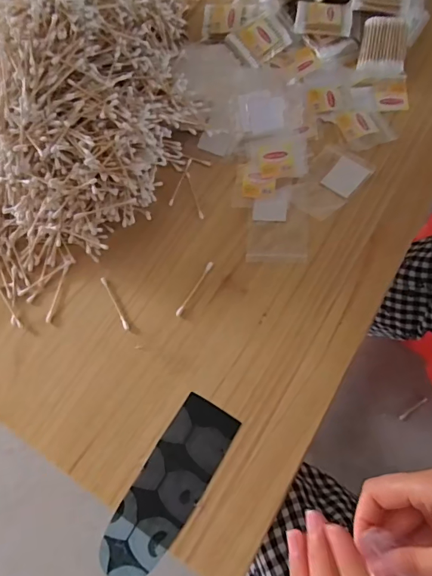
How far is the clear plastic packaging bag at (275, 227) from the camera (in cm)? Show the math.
Edge pixels: (282, 187), (281, 261)
True span ≈ 8.6 cm
Span in pixels = √((282 - 281)² + (261 - 187)²) = 74 px
Focal length ≈ 430 px
Distance = focal length · true span / span in pixels = 430 · 8.6 / 74 = 50.0 cm
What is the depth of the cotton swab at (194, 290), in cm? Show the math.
Edge pixels: (212, 261), (176, 316)
True span ≈ 7.2 cm
Span in pixels = √((212 - 176)² + (316 - 261)²) = 66 px
Distance = focal length · true span / span in pixels = 430 · 7.2 / 66 = 46.9 cm
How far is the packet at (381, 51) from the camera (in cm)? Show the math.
Edge pixels: (380, 16), (380, 79)
True span ≈ 8.1 cm
Span in pixels = 79 - 16 = 63 px
Distance = focal length · true span / span in pixels = 430 · 8.1 / 63 = 55.3 cm
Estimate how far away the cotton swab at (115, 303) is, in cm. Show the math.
Edge pixels: (103, 277), (128, 331)
True span ≈ 6.7 cm
Span in pixels = √((128 - 103)² + (331 - 277)²) = 60 px
Distance = focal length · true span / span in pixels = 430 · 6.7 / 60 = 48.0 cm
